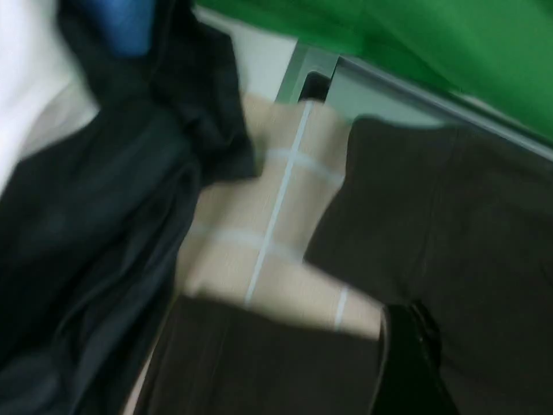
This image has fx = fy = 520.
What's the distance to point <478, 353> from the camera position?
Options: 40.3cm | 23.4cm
23.4cm
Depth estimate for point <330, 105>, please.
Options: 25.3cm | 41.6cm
25.3cm
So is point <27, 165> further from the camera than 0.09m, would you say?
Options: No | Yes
Yes
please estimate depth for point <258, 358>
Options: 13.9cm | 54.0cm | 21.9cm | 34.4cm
21.9cm
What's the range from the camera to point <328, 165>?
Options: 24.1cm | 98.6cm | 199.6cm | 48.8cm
24.1cm
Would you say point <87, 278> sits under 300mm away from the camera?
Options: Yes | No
Yes
